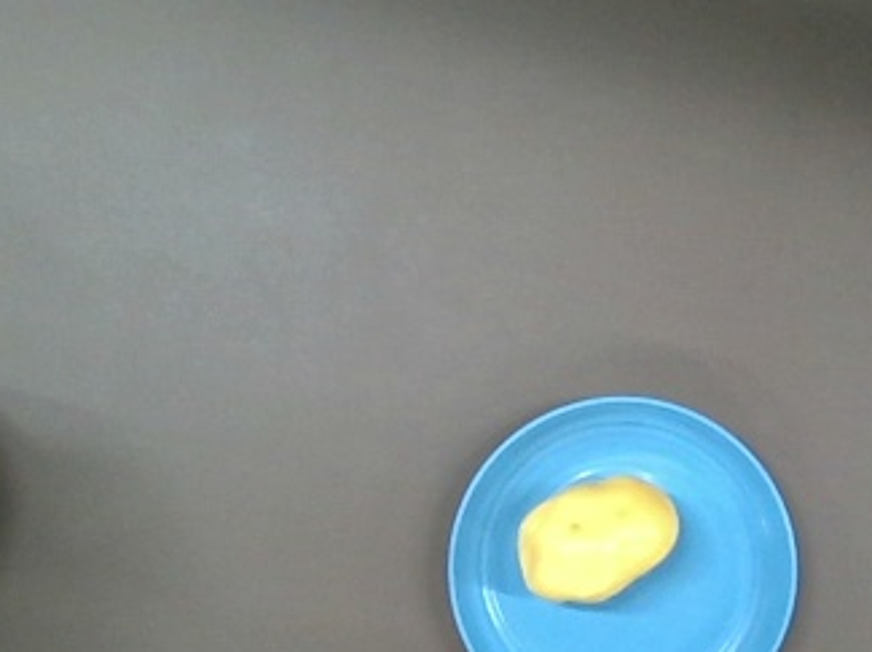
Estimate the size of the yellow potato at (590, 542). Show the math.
Real span ≈ 9.2 cm
Opposite edges: (523, 576), (672, 502)
Span in pixels = √((672 − 523)² + (576 − 502)²) = 166 px
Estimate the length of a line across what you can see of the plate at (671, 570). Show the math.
Real span ≈ 20.1 cm
Opposite edges: (449, 570), (795, 570)
Span in pixels = 795 − 449 = 346 px
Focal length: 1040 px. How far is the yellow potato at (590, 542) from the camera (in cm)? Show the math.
Distance = focal length × real span ÷ span in pixels = 1040 × 9.2 ÷ 166 = 57.6 cm
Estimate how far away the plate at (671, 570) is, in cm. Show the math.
Distance = focal length × real span ÷ span in pixels = 1040 × 20.1 ÷ 346 = 60.4 cm
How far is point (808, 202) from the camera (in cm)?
61.4
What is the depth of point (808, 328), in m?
0.615
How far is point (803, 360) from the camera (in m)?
0.615
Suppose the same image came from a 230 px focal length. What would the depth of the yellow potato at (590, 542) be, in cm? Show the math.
Distance = focal length × real span ÷ span in pixels = 230 × 9.2 ÷ 166 = 12.7 cm
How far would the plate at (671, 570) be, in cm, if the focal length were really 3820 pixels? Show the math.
Distance = focal length × real span ÷ span in pixels = 3820 × 20.1 ÷ 346 = 221.9 cm
